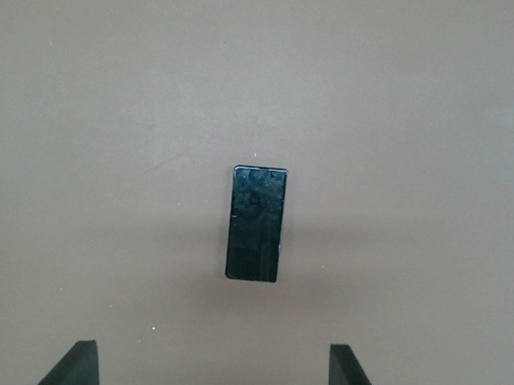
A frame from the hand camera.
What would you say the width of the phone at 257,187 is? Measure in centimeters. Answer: 6.9 cm
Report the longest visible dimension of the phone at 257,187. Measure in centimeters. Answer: 15.4 cm
